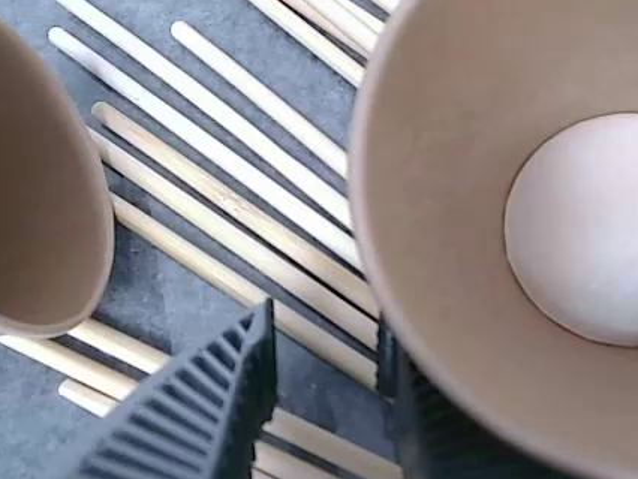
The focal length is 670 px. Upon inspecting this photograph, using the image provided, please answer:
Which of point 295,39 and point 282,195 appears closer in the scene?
point 282,195

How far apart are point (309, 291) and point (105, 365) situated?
53mm

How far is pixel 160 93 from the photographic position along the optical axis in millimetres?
198

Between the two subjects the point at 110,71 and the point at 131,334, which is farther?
the point at 110,71

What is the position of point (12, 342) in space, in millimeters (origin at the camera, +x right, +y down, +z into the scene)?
(-77, 26, 173)

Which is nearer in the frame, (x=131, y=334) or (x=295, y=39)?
(x=131, y=334)

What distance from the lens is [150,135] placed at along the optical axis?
0.620 ft

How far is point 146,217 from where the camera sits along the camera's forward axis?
180 mm

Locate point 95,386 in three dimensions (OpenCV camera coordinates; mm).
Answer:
(-54, 35, 165)

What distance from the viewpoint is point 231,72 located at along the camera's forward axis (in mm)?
194

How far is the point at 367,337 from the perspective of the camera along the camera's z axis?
16.3 centimetres

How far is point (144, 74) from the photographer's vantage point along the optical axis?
201 mm

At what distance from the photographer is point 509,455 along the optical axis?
8.5 centimetres

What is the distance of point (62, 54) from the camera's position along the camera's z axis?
8.17 inches

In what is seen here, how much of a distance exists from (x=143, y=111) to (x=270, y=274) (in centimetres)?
6.6

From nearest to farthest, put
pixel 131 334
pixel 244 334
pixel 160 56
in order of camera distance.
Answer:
pixel 244 334, pixel 131 334, pixel 160 56

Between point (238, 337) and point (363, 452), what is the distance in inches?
2.04

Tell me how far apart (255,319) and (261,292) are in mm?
44

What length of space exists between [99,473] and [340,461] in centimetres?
7.9

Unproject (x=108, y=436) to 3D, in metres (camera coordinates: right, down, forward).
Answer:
(-0.028, 0.026, 0.091)

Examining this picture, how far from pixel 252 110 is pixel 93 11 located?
62mm

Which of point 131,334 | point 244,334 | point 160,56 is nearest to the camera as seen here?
point 244,334

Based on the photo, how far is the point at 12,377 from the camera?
0.564ft
